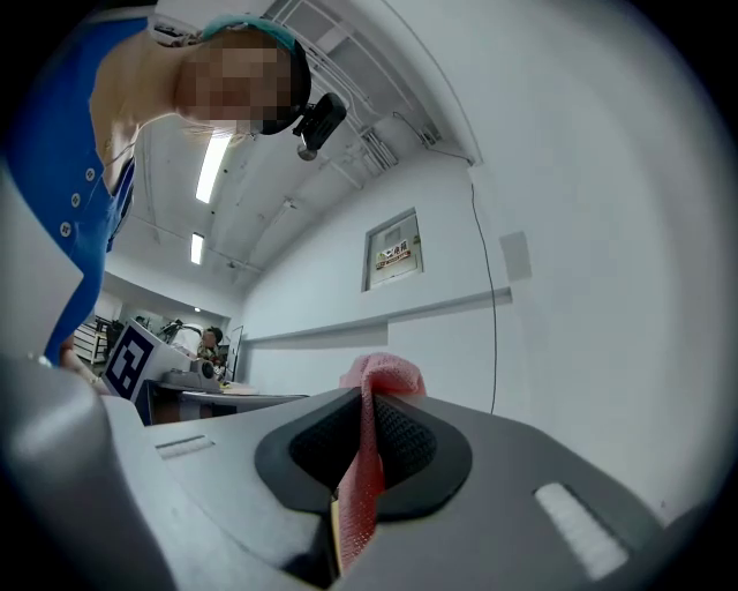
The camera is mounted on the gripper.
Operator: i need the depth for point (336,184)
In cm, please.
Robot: 185.7 centimeters.
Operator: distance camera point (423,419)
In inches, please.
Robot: 2.6 inches.
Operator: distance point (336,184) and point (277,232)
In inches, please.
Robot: 55.7 inches.
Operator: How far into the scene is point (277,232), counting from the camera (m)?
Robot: 2.645 meters.
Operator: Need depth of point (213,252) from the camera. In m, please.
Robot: 3.181 meters.
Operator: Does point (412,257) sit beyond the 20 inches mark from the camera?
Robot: Yes.
